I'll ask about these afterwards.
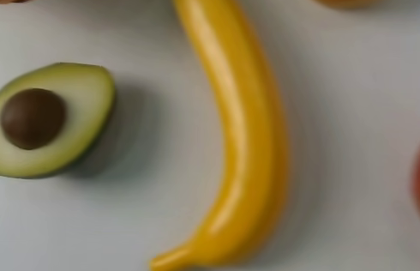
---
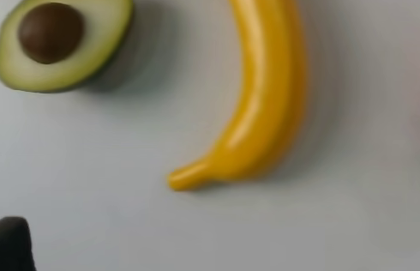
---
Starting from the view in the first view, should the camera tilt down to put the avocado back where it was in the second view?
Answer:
yes
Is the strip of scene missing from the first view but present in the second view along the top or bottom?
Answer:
bottom
